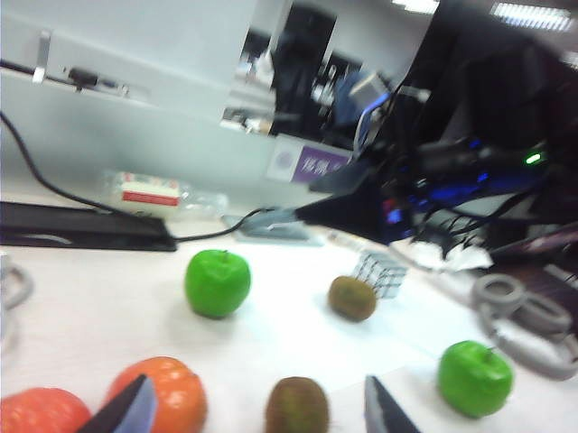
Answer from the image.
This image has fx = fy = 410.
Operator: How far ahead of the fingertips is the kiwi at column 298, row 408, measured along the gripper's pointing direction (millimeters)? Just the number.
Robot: 159
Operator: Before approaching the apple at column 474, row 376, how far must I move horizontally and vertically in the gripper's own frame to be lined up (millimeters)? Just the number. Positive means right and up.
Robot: 202, -294
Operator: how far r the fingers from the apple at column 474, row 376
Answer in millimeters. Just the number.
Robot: 435
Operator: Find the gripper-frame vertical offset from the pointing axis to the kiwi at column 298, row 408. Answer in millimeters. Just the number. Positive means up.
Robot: -227
